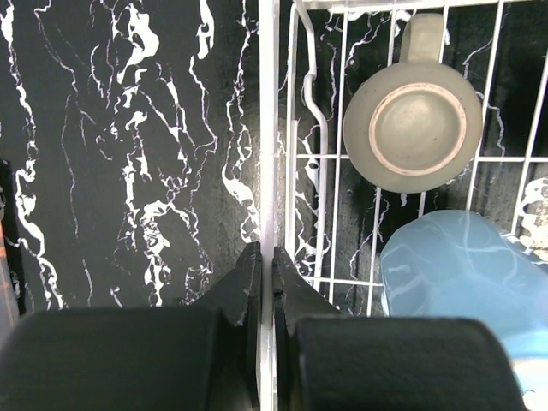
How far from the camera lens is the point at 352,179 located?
0.823 ft

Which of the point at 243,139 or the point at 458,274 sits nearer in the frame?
the point at 458,274

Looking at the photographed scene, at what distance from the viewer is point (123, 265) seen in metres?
0.316

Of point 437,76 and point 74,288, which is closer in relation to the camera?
point 437,76

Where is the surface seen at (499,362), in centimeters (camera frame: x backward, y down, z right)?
(-3.1, 1.5, 2.1)

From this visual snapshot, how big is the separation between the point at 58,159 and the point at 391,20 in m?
0.298

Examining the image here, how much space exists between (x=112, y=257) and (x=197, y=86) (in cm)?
18.0

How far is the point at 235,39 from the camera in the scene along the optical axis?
243mm

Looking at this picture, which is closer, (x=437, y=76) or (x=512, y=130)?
(x=437, y=76)

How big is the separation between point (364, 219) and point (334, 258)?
40 millimetres

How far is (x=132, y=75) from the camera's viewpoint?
26.7 centimetres

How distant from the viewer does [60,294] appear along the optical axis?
1.126 feet

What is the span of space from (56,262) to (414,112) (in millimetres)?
352

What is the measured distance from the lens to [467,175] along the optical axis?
0.765 ft

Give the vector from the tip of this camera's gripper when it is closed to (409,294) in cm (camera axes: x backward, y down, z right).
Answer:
(-1.6, 2.4, 6.9)

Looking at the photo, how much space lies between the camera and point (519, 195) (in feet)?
0.752

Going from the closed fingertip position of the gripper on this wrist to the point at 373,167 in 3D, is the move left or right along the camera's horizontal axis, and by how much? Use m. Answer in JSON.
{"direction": "right", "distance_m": 0.049}

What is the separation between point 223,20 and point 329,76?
88mm

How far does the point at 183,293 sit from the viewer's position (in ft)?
1.016

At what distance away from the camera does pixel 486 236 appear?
0.175 metres

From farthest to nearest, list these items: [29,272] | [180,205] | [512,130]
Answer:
[29,272]
[180,205]
[512,130]

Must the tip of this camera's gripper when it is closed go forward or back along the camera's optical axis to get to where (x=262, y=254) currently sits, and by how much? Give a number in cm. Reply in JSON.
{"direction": "back", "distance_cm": 2.7}

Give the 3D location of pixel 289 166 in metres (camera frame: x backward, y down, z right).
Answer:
(-0.253, -0.032, 0.011)

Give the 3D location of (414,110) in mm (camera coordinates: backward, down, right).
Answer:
(-146, -43, 61)

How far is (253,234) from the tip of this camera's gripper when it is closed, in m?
0.131

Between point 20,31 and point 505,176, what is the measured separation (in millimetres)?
396

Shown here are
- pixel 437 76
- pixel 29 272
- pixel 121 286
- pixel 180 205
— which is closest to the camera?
pixel 437 76
